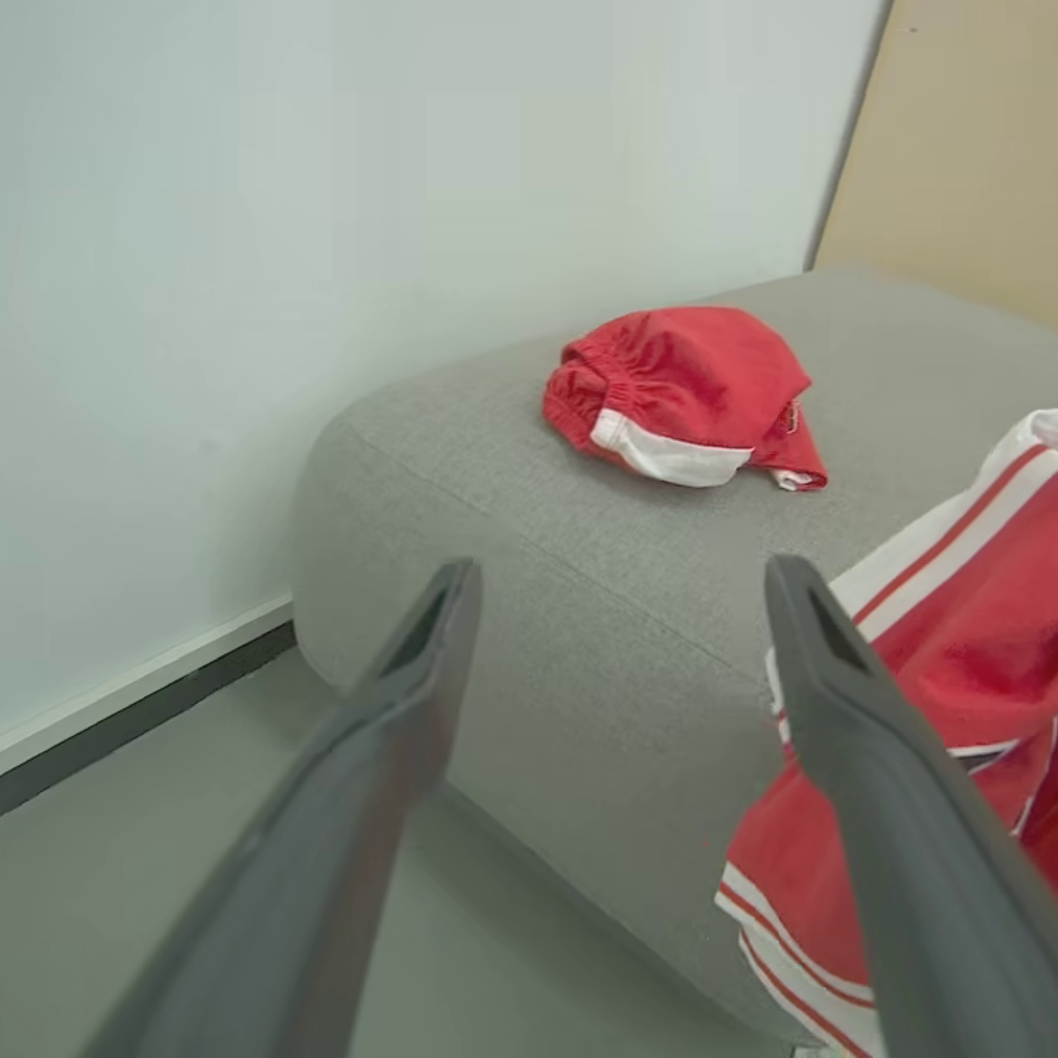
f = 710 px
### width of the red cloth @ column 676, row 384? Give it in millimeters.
180 mm.

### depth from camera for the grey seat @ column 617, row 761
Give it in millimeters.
438 mm.

